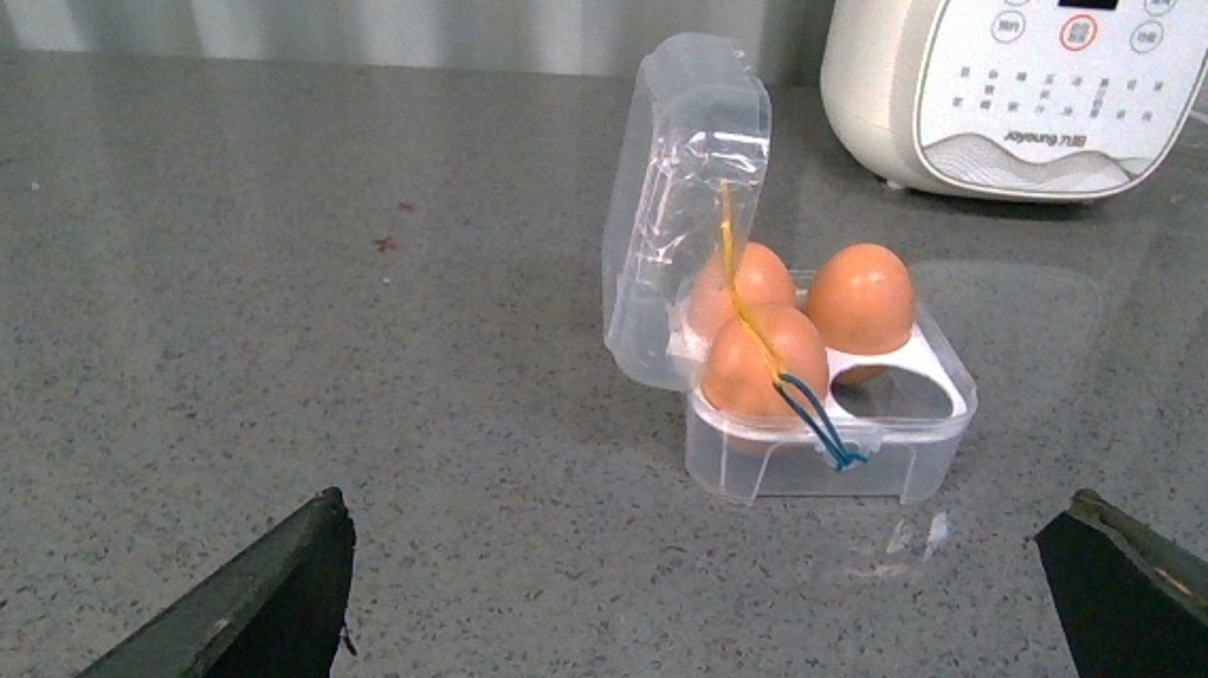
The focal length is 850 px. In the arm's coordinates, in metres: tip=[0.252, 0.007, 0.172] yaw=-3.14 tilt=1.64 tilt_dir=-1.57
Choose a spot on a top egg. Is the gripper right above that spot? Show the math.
Top egg: pixel (862, 298)
Going straight down, the gripper lands: below the image
Offset right in the image ≈ 0.081 m
Offset up in the image ≈ 0.204 m
Image right, in the arm's axes = (cos(yaw), sin(yaw)) = (cos(-3.14), sin(-3.14)) = (-1.000, -0.002)
Image up, in the arm's axes = (-sin(yaw), cos(yaw)) = (0.002, -1.000)
Move = offset right × image right + offset up × image up = 0.081 × (-1.000, -0.002) + 0.204 × (0.002, -1.000) = (-0.081, -0.204) m
Goal = tip + move = (0.252, 0.007) + (-0.081, -0.204) = (0.171, -0.197) m
Distance to move = √((-0.081)² + (-0.204)²) = 0.219 m
Lined up (within 0.02 m)? 0.219 ≥ 0.02, so no
